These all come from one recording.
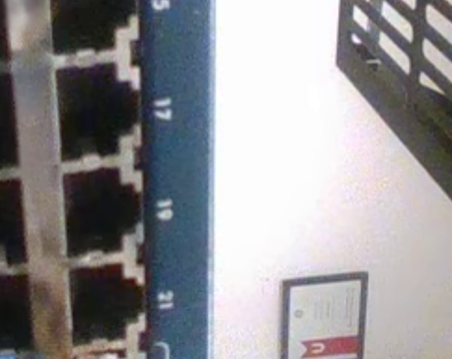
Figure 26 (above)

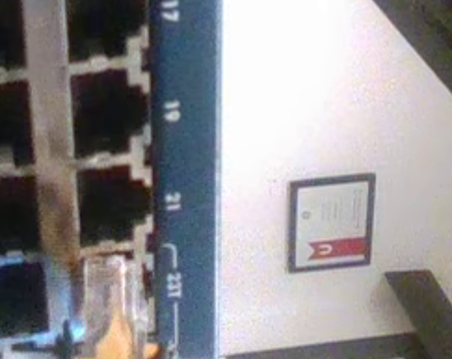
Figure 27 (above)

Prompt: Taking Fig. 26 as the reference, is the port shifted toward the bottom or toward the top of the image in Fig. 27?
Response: toward the top

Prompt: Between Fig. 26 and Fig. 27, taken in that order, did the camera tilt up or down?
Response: down

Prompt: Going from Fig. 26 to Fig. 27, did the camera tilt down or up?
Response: down

